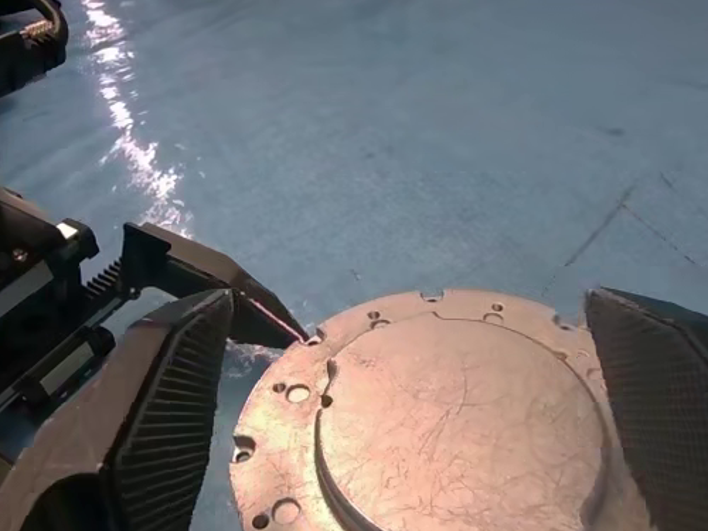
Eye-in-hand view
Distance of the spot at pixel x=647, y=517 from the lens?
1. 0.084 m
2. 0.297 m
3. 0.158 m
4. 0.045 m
1.
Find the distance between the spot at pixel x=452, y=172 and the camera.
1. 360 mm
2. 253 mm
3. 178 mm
2.
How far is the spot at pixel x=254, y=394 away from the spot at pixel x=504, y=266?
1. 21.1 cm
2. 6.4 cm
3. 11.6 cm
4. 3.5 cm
3.
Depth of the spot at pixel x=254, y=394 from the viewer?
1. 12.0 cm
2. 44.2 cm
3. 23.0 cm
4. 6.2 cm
1.
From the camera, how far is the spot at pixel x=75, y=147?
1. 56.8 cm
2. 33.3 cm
2.
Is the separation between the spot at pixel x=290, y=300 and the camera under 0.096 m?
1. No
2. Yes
1.
